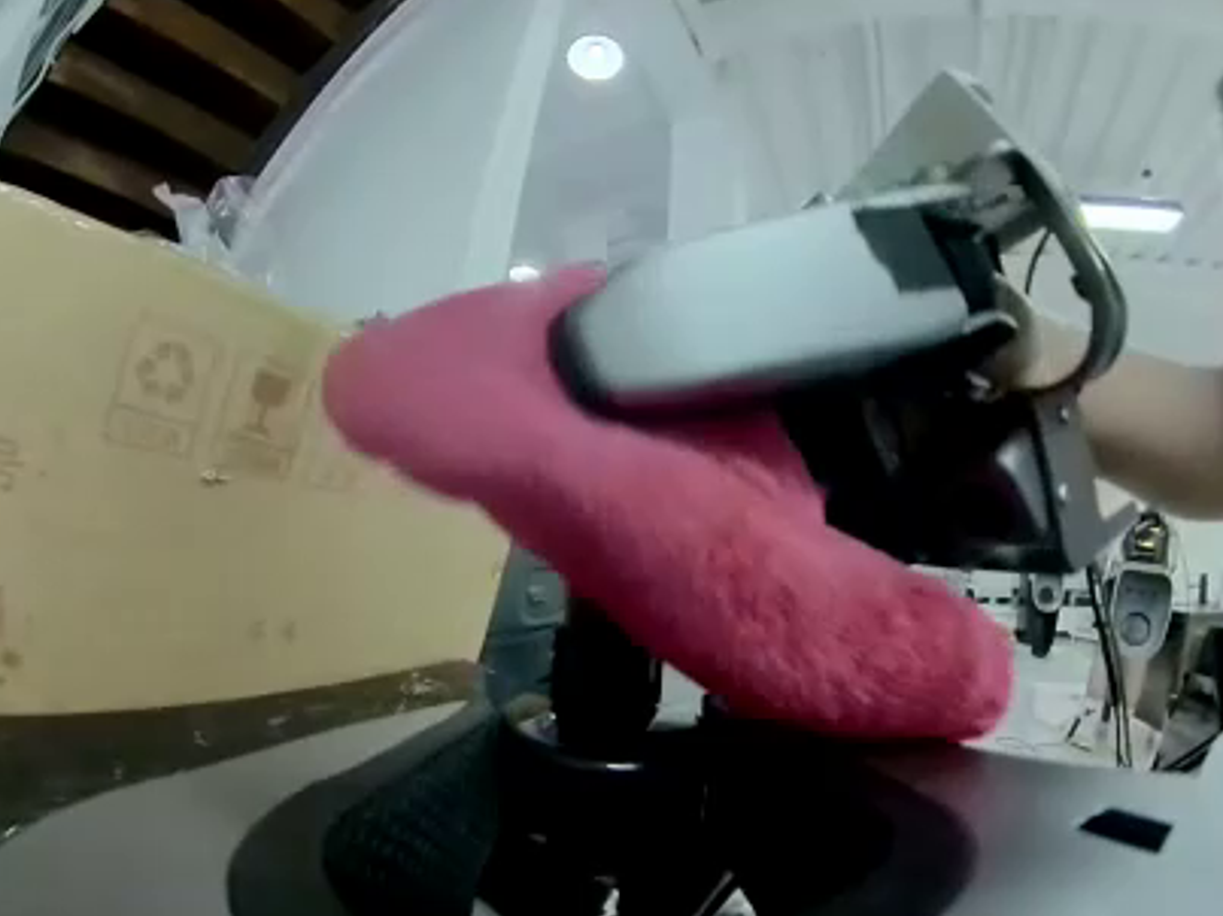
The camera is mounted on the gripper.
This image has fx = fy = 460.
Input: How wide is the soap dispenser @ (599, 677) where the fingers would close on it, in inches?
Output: 0.7 inches
